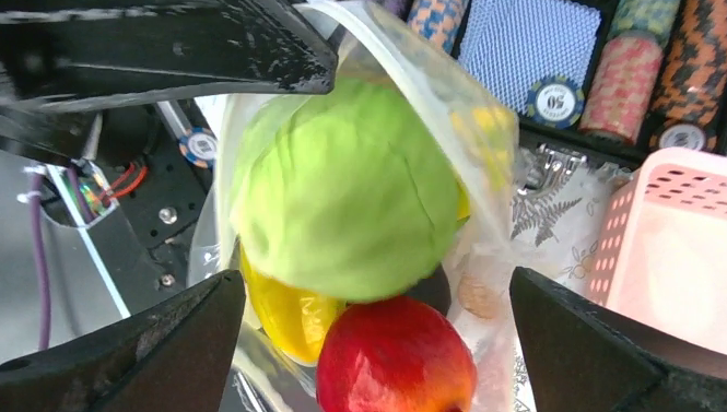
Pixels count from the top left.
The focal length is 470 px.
Query: Would you say the surface at x=346, y=109 or the surface at x=589, y=211 is farther from the camera?
A. the surface at x=589, y=211 B. the surface at x=346, y=109
Result: A
Query: Need depth of the surface at x=290, y=56 from the camera.
A. 3.4 cm B. 12.7 cm C. 6.5 cm
Result: B
Query: From where this photo was taken, how far away is the surface at x=154, y=151?
A. 267.3 cm B. 142.9 cm C. 76.4 cm D. 40.8 cm
Result: D
